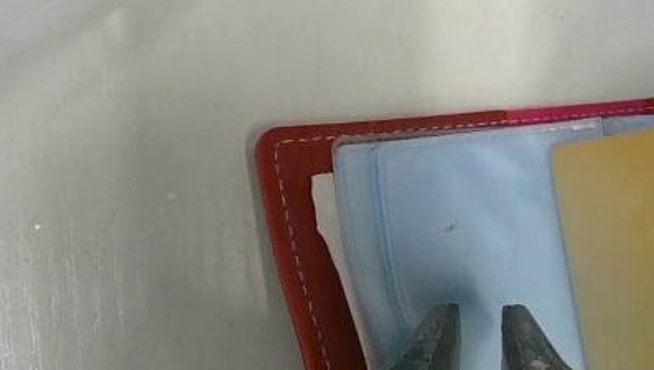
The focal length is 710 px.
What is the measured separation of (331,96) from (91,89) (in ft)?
0.14

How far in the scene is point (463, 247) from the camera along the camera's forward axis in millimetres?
151

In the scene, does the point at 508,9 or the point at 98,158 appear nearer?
the point at 98,158

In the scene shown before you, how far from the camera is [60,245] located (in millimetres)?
131

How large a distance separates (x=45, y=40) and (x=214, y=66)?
27 millimetres

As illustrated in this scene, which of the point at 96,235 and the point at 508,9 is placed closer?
the point at 96,235

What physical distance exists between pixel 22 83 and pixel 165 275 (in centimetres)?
3.9

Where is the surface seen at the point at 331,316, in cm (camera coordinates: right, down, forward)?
(0.1, 2.6, 14.3)

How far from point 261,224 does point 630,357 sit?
0.09 metres

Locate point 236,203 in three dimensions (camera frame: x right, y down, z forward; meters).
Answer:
(-0.016, 0.004, 0.141)

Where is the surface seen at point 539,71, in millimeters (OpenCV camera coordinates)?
(51, -28, 166)

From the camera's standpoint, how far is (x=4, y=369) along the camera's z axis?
4.98 inches

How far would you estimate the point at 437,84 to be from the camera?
6.18 inches

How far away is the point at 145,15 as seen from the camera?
138mm

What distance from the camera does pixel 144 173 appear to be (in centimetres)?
13.6

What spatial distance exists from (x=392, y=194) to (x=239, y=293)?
3.6 centimetres

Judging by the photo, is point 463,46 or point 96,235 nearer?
point 96,235

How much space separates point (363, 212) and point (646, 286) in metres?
0.06

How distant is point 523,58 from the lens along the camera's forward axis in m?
0.17

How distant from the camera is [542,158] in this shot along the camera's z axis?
15.9 cm

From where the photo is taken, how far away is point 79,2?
13.5 centimetres
